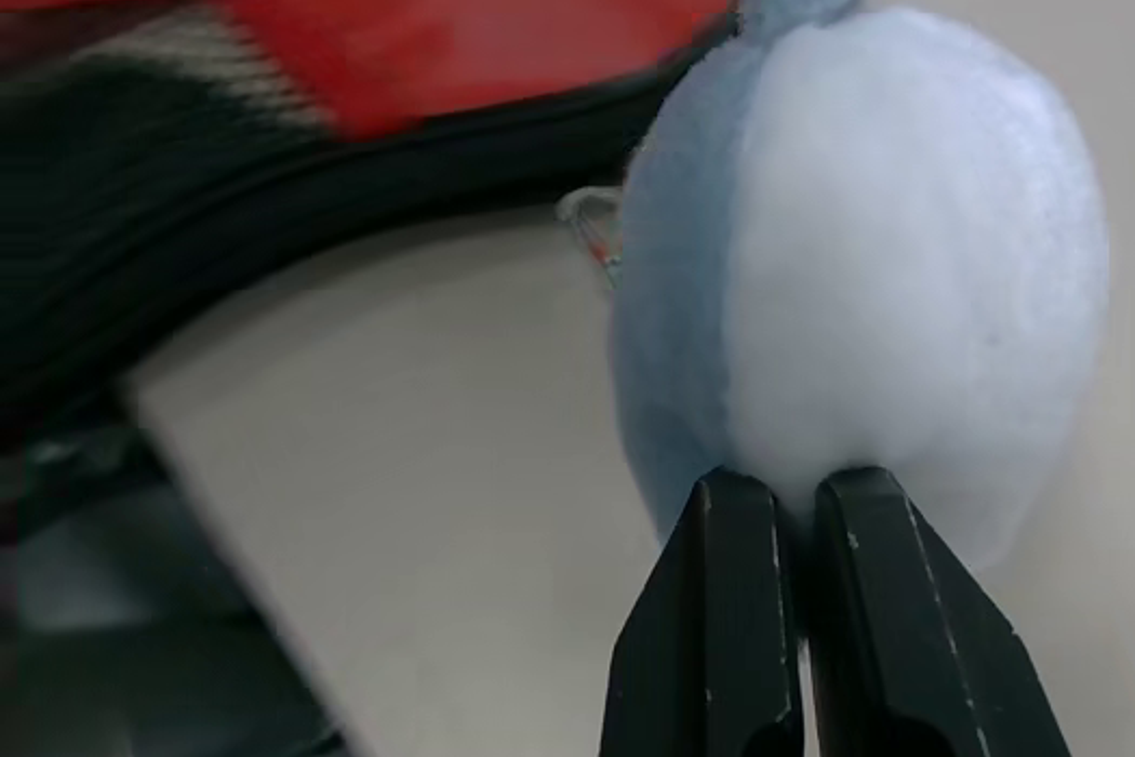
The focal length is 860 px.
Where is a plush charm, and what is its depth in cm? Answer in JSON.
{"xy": [868, 262], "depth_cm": 8.5}
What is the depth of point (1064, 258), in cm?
9.7
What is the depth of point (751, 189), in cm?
8.4
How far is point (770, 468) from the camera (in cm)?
8.8
